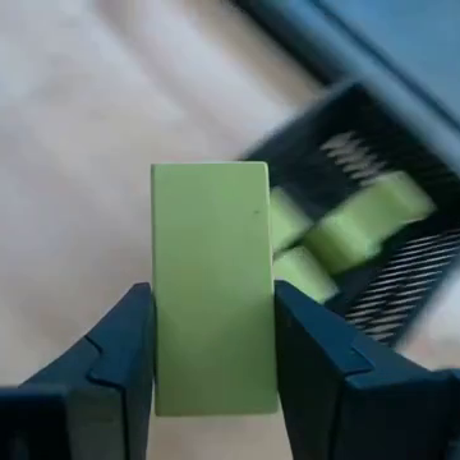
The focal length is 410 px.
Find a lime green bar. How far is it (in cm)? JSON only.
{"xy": [216, 375], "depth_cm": 9.2}
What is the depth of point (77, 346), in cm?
7.2
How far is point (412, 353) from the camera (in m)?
0.241
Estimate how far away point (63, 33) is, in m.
0.291
